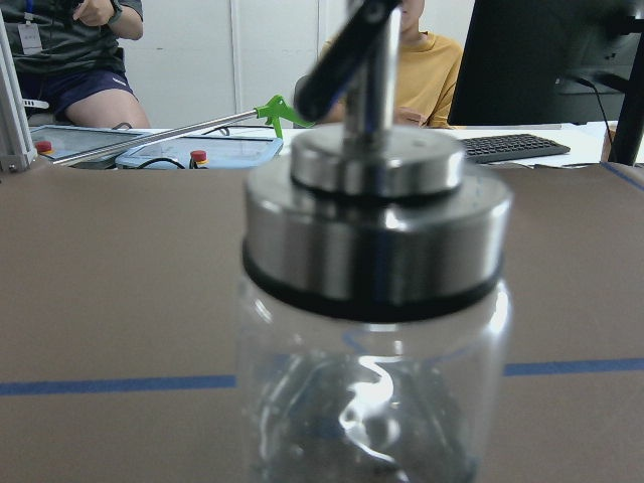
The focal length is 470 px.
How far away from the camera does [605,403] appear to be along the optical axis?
26.1 cm

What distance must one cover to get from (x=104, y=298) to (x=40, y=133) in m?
0.922

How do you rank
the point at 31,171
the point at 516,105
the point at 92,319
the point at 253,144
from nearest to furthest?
1. the point at 92,319
2. the point at 31,171
3. the point at 516,105
4. the point at 253,144

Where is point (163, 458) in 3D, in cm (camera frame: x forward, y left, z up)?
(22.2, 7.6, -10.4)

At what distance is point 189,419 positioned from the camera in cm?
24.4

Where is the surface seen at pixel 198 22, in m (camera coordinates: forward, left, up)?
(2.236, 0.599, 1.046)

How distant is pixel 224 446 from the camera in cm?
22.9

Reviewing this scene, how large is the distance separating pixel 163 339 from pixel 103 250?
0.152 m

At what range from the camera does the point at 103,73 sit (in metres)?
1.497

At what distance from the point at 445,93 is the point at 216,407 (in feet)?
4.777

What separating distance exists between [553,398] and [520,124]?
62.0cm

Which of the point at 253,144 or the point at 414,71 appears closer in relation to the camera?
the point at 253,144

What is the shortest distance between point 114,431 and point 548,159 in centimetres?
106.9

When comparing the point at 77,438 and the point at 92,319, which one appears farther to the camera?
the point at 92,319

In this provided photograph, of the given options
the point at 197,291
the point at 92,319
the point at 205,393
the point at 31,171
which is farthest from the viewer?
the point at 31,171

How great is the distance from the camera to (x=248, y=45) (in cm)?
231.1

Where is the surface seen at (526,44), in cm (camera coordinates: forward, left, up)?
(70.0, -30.6, 29.4)

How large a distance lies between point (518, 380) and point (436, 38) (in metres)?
1.477

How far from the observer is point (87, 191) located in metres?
0.535

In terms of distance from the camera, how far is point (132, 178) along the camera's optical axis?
58.3cm

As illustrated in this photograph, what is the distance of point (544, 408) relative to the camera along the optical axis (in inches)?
10.11

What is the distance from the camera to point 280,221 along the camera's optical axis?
25.3 cm

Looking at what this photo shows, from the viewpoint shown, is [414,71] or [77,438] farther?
[414,71]
